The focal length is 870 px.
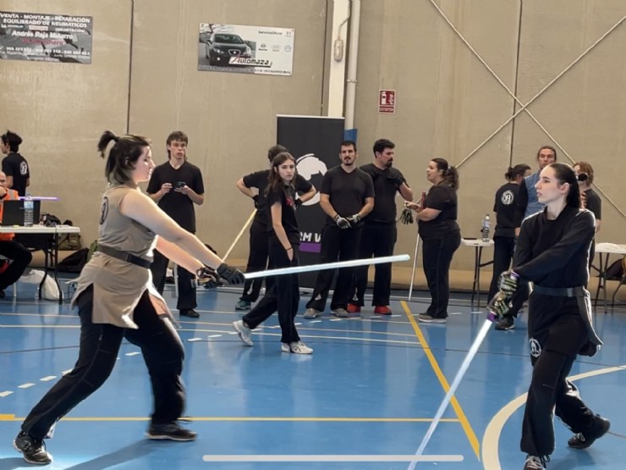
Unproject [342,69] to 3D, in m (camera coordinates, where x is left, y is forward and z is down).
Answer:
(-0.46, 13.81, -2.62)

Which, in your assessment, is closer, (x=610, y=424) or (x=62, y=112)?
(x=610, y=424)

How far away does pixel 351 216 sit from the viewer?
10117 millimetres

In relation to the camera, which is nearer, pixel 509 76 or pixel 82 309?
pixel 82 309

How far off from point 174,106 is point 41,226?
4395 mm

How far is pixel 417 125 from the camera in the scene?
14.1 metres

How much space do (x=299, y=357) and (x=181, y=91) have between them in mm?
7387

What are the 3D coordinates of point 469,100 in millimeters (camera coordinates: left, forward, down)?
(-2543, 14070, -2179)

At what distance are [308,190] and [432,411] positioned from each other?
3927 millimetres

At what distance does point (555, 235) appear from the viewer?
16.6ft

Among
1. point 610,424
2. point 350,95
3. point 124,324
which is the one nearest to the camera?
point 124,324

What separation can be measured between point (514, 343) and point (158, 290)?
3.87 meters

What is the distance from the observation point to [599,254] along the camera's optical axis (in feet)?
43.1

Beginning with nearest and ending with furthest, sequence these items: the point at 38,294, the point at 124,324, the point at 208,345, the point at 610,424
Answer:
the point at 124,324 → the point at 610,424 → the point at 208,345 → the point at 38,294

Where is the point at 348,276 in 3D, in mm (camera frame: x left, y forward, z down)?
(-417, 10305, 492)

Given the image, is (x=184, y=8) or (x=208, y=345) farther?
(x=184, y=8)

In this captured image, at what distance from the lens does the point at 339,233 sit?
1020cm

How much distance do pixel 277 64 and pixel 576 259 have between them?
977cm

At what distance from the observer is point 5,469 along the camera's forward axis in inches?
188

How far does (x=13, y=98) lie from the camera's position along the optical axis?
13.9m

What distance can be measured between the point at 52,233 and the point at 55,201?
3.38 meters

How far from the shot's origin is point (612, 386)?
7.38 m

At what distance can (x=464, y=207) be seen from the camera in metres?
14.2
